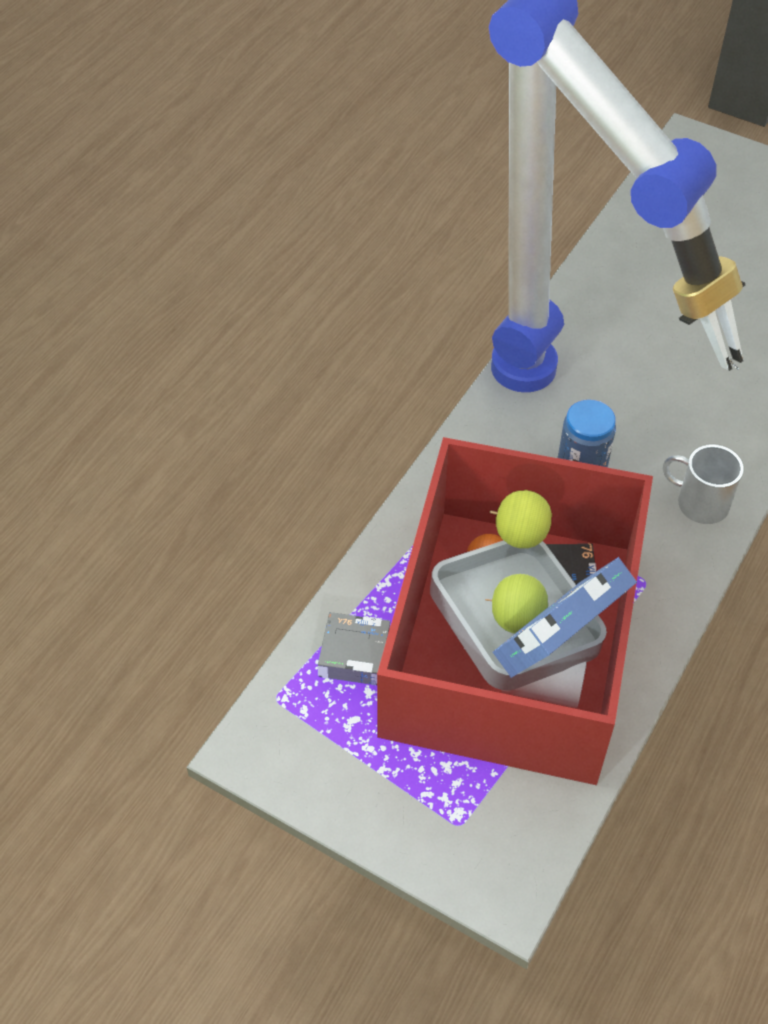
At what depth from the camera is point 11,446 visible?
2.955 meters

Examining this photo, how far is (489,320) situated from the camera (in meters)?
3.191

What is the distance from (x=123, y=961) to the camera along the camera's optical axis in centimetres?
228.8

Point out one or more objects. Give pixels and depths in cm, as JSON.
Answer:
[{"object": "box", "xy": [352, 648], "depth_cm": 189.8}]

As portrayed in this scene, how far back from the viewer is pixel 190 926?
2324mm

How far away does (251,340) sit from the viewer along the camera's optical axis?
3148 millimetres

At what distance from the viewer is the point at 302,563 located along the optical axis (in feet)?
9.104

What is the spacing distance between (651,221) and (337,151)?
6.171 ft

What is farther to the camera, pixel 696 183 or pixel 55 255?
pixel 55 255

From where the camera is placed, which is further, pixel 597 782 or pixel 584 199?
pixel 584 199

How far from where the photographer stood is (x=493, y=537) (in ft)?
6.478

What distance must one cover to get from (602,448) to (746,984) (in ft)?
3.112

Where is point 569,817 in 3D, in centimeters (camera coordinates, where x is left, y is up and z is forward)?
(-24.2, -39.9, 178.7)

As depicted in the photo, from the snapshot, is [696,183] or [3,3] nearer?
[696,183]

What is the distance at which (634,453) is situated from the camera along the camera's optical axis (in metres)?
2.157

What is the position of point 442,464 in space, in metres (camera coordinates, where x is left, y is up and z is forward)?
(-0.082, 0.067, 1.922)

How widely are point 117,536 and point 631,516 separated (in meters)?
1.232

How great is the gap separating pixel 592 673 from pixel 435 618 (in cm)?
23.5
